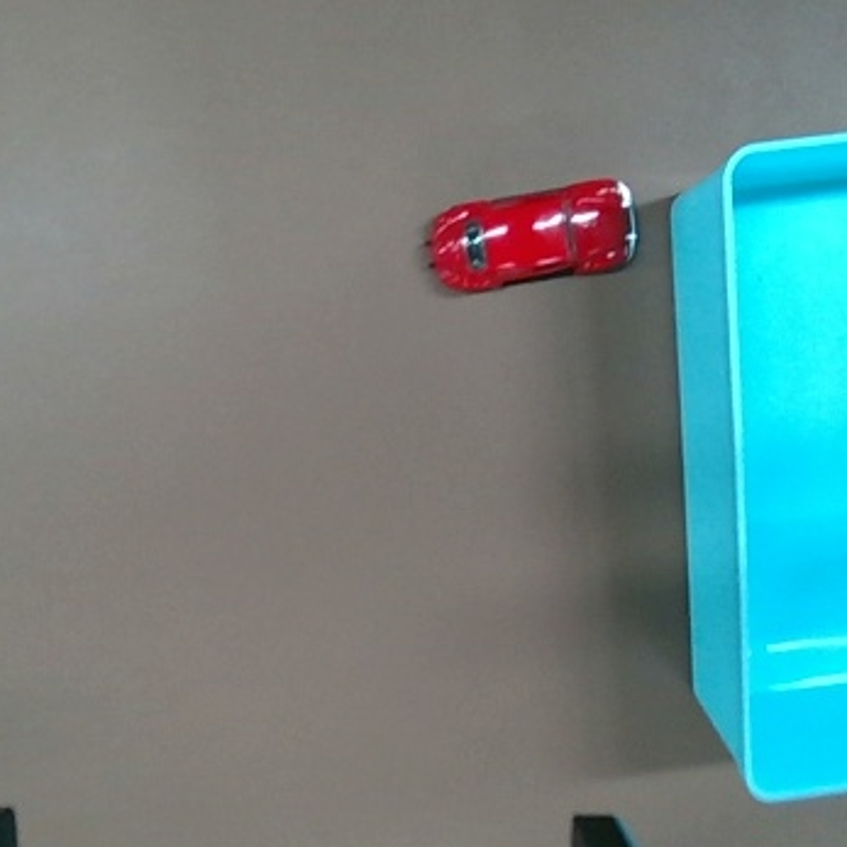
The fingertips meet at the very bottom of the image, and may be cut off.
Operator: If the hand keeps moving straight where it points, how far until the fingertips are level with the red beetle toy?
1) 68.3 centimeters
2) 33.2 centimeters
Robot: 2)
Operator: How far do the fingertips need to slide left or right to match up with the red beetle toy?
1) left by 9.7 centimeters
2) right by 9.7 centimeters
Robot: 2)
Operator: in the cam frame, jaws up or down toward the red beetle toy
1) up
2) down
Robot: 1)
